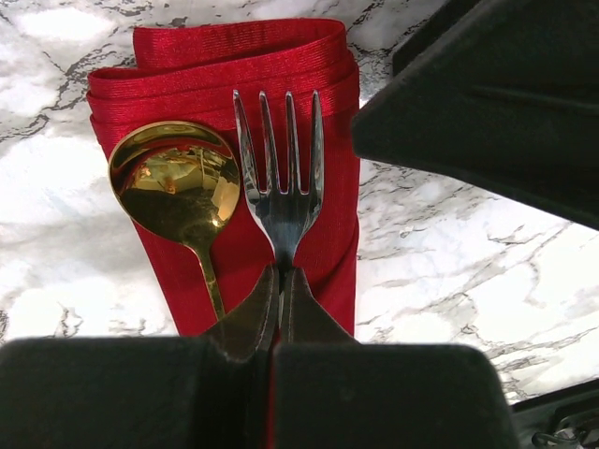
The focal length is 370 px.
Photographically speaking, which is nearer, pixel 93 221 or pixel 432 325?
pixel 93 221

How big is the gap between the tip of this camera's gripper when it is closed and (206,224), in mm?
38

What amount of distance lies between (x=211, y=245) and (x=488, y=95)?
0.344 feet

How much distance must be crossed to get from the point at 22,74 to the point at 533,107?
13.7 cm

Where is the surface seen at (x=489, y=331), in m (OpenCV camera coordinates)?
(0.123, 0.068, 0.239)

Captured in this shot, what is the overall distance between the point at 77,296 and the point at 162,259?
0.05 metres

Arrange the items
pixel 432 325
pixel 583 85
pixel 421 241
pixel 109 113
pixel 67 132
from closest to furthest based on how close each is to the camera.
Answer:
1. pixel 583 85
2. pixel 109 113
3. pixel 67 132
4. pixel 421 241
5. pixel 432 325

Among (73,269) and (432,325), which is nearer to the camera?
(73,269)

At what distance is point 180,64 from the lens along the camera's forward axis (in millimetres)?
103

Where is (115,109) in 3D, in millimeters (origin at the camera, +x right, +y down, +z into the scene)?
(-50, -32, 98)

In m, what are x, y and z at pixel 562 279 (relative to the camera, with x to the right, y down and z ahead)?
(0.161, 0.031, 0.224)

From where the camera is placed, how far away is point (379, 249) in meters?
0.18

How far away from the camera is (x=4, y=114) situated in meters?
0.11

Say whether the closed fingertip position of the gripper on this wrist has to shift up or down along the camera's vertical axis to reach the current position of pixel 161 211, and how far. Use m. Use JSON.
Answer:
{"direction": "up", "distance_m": 0.025}

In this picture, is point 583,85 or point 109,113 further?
point 109,113

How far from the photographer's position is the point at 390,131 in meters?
0.10

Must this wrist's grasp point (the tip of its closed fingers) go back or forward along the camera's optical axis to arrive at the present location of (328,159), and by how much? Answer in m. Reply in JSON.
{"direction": "back", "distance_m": 0.023}

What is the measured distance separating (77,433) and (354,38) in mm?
129

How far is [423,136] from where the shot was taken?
91 mm

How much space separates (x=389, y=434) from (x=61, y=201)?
14.3 centimetres

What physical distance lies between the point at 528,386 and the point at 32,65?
37.4cm

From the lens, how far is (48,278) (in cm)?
14.9

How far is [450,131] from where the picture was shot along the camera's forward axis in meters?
0.09

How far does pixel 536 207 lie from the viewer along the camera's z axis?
0.08 meters

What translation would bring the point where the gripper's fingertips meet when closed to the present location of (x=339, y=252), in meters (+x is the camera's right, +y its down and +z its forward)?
(0.022, -0.009, 0.007)

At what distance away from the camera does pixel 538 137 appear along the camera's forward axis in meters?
0.08

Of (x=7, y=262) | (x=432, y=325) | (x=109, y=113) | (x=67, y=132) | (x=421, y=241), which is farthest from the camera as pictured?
(x=432, y=325)
